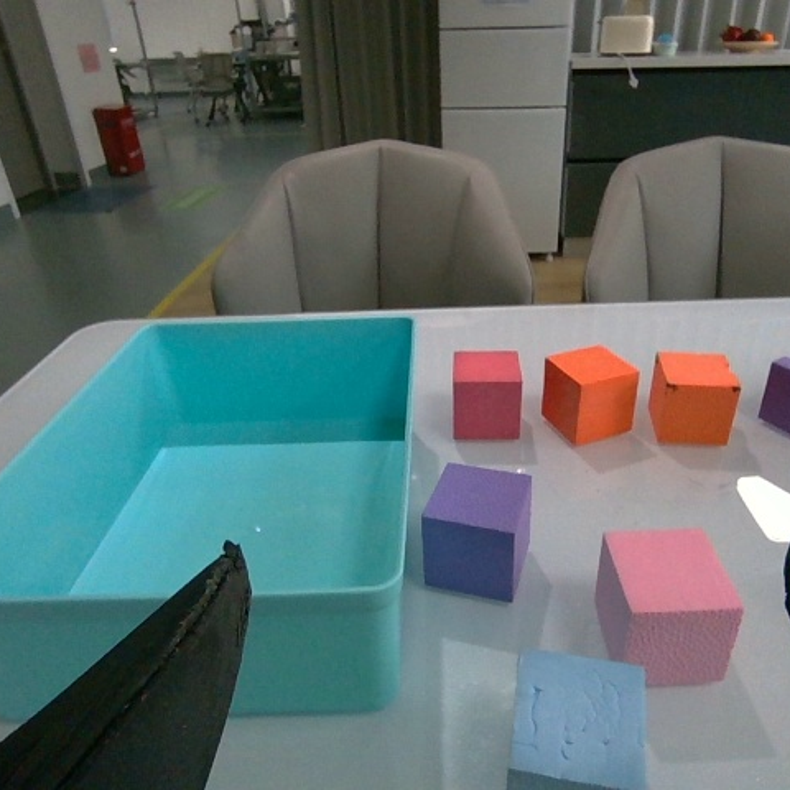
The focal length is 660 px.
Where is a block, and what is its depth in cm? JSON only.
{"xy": [667, 599], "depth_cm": 33.9}
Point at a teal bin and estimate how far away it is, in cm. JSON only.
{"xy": [259, 435], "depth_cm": 60.3}
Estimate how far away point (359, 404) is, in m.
0.61
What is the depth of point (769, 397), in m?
0.59
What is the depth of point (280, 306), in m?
1.02
